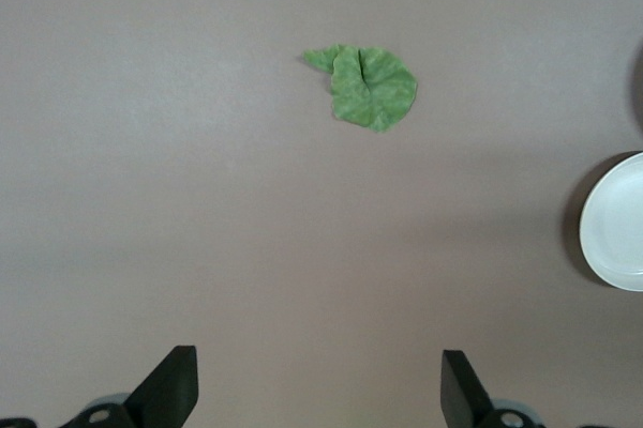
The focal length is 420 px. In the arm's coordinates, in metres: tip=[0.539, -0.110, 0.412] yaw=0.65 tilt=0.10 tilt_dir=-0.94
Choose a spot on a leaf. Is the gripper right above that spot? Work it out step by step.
Leaf: at (372, 85)
Going straight down, the gripper lands at: (339, 203)
Offset right in the image: about 0.047 m
Offset up in the image: about 0.156 m
Image right, in the arm's axes = (cos(yaw), sin(yaw)) = (cos(0.65), sin(0.65)) = (0.796, 0.605)
Image up, in the arm's axes = (-sin(yaw), cos(yaw)) = (-0.605, 0.796)
Move = offset right * image right + offset up * image up = 0.047 * (0.796, 0.605) + 0.156 * (-0.605, 0.796) = (-0.057, 0.153) m
Goal = tip + move = (0.539, -0.110) + (-0.057, 0.153) = (0.482, 0.043) m
Length of the move = sqrt((-0.057)^2 + 0.153^2) = 0.163 m
Lined up (within 0.02 m)? 0.163 >= 0.02, so no
